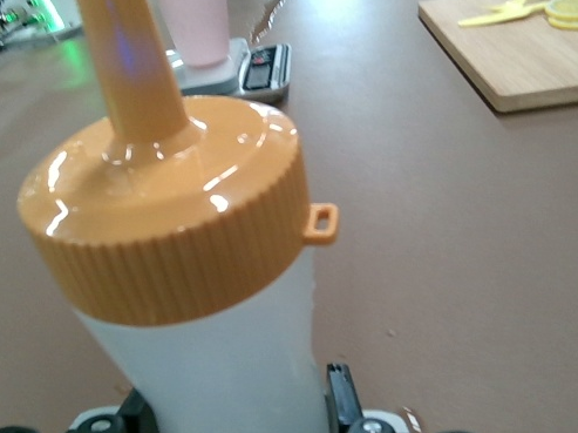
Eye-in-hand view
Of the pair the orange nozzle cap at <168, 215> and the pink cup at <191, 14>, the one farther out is the pink cup.
